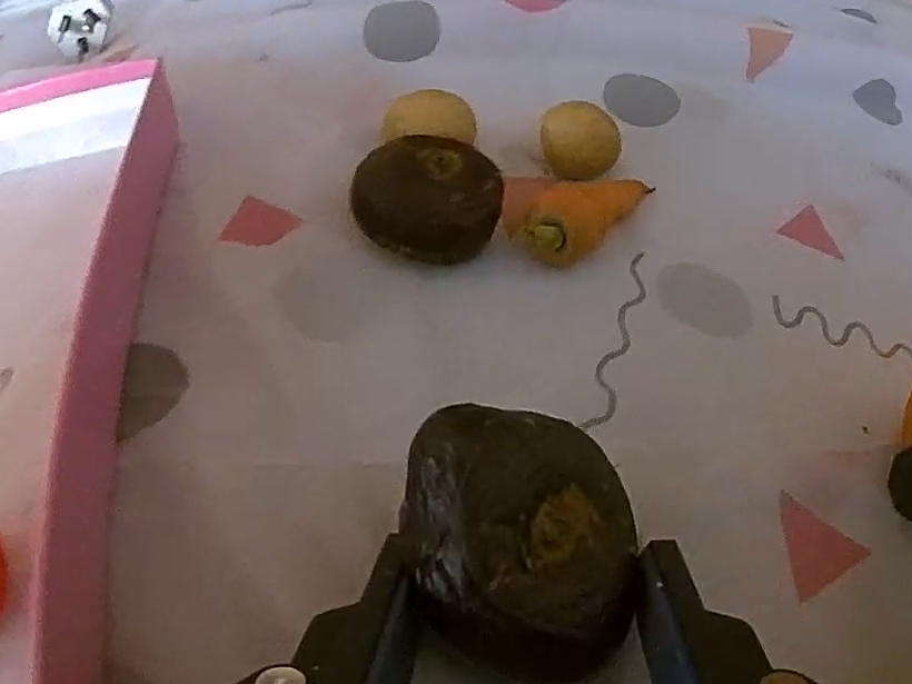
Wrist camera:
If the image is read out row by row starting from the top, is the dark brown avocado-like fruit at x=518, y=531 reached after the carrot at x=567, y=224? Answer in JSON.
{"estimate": "yes"}

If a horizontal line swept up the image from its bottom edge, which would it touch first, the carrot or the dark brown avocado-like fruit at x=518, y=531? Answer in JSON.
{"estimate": "the dark brown avocado-like fruit"}

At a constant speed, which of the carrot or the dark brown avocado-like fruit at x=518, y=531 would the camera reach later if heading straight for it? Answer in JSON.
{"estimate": "the carrot"}

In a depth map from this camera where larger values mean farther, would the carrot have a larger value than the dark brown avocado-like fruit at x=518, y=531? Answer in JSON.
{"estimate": "yes"}

